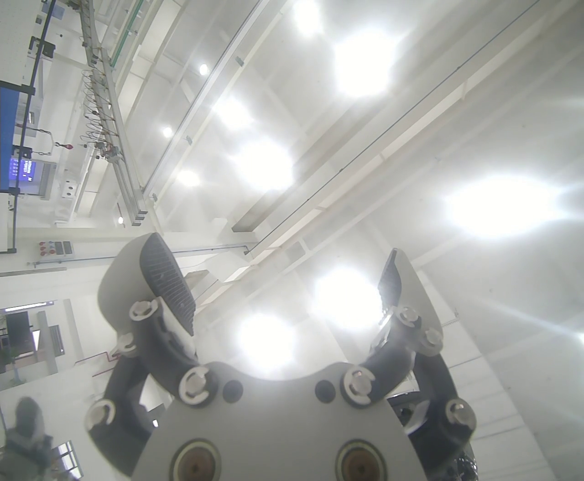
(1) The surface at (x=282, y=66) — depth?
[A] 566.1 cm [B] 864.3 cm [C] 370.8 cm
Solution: C
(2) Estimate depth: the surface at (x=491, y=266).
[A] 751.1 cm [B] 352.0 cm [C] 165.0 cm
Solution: B
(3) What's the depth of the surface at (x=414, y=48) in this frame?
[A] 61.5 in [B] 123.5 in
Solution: B
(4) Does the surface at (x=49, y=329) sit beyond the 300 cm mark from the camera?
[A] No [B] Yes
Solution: B
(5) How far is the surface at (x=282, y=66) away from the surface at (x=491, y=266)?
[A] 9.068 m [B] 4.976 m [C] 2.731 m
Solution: B
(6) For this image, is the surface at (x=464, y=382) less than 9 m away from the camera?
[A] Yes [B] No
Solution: A
